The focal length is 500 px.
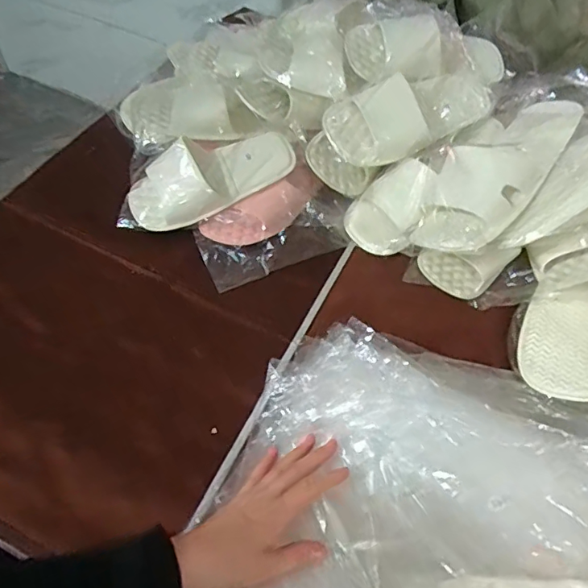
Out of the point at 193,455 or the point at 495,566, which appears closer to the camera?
the point at 495,566

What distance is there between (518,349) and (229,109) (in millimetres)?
488

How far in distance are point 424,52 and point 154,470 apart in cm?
62.3

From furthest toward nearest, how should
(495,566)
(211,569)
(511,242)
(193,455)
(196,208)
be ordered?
(196,208) > (511,242) > (193,455) > (495,566) > (211,569)

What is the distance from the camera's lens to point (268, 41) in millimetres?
776

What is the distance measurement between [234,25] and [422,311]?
23.55 inches

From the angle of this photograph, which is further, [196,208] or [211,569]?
[196,208]

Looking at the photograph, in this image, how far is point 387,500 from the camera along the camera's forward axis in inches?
18.85

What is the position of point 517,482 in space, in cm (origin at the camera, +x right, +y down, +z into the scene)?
(20.4, 17.1, 46.1)

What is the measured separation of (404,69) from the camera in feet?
2.234

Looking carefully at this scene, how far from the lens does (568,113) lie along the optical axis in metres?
0.613

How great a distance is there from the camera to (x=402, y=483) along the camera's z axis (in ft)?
1.586

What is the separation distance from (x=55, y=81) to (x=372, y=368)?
91.22 inches

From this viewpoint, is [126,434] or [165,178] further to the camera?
[165,178]

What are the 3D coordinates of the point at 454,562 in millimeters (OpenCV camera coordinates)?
(141, 236, 445)

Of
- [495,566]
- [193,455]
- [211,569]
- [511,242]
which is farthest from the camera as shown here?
[511,242]

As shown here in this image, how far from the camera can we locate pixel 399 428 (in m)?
0.491

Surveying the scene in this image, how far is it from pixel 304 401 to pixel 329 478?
0.085m

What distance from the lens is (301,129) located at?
718mm

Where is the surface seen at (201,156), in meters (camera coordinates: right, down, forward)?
(-0.124, -0.185, 0.665)

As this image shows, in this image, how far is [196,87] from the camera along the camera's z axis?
0.701 metres

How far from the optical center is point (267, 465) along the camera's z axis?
0.497 metres

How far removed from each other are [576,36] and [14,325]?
173.6 centimetres
